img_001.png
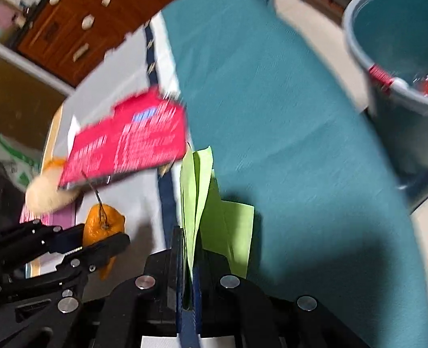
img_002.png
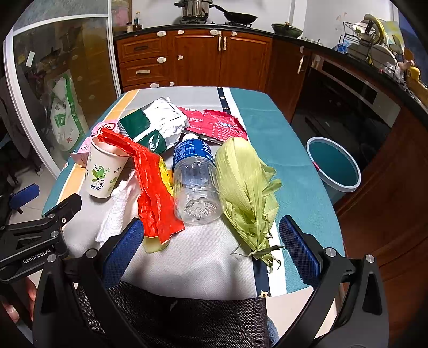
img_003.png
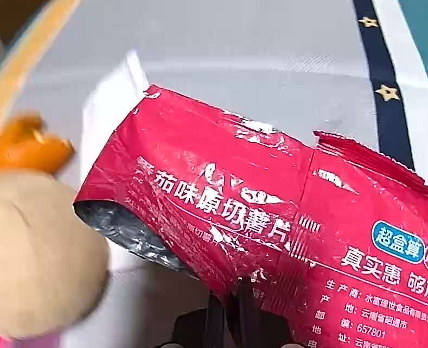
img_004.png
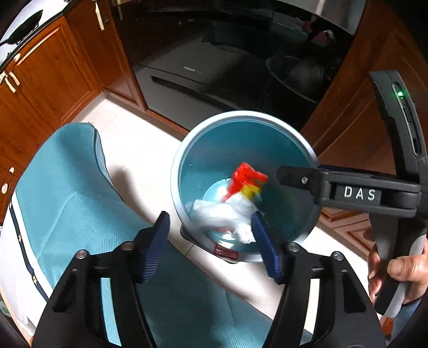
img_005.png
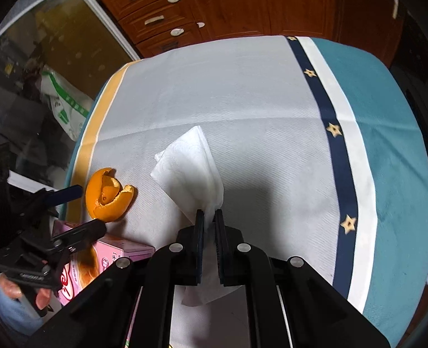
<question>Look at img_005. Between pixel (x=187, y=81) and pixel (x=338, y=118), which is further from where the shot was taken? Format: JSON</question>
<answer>{"answer": "pixel (x=187, y=81)"}</answer>
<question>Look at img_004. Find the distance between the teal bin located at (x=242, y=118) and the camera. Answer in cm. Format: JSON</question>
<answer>{"answer_cm": 26.0}</answer>
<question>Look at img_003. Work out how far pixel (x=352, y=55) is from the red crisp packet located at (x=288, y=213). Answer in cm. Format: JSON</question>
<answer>{"answer_cm": 15.0}</answer>
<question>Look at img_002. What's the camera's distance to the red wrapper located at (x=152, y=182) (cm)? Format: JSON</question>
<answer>{"answer_cm": 16.9}</answer>
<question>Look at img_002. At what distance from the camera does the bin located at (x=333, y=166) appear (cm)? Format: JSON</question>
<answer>{"answer_cm": 51.3}</answer>
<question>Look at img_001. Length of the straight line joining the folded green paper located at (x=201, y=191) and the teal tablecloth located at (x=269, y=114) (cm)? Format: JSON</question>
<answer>{"answer_cm": 11.7}</answer>
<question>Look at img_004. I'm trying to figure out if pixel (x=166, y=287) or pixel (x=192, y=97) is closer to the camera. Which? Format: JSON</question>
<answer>{"answer": "pixel (x=166, y=287)"}</answer>
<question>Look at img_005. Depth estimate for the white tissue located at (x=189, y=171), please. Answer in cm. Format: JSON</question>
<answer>{"answer_cm": 12.8}</answer>
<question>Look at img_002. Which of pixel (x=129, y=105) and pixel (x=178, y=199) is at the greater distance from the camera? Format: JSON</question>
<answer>{"answer": "pixel (x=129, y=105)"}</answer>
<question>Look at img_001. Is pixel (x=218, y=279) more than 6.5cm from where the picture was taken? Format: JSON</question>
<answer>{"answer": true}</answer>
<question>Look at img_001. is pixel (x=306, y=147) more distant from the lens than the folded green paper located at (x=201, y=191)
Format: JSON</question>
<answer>{"answer": true}</answer>
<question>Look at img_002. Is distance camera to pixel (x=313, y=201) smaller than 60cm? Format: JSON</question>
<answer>{"answer": true}</answer>
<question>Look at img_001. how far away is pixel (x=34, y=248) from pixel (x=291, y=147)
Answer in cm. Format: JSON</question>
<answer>{"answer_cm": 21.7}</answer>
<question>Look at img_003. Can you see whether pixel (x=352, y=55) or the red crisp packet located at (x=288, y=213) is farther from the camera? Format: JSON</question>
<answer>{"answer": "pixel (x=352, y=55)"}</answer>
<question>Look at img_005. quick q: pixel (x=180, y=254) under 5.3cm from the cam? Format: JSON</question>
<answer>{"answer": false}</answer>
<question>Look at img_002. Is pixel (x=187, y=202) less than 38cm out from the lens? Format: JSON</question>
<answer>{"answer": true}</answer>
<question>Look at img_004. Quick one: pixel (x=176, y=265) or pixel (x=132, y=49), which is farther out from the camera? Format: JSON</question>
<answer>{"answer": "pixel (x=132, y=49)"}</answer>
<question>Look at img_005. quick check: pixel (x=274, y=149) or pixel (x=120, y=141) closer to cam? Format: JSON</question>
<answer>{"answer": "pixel (x=274, y=149)"}</answer>
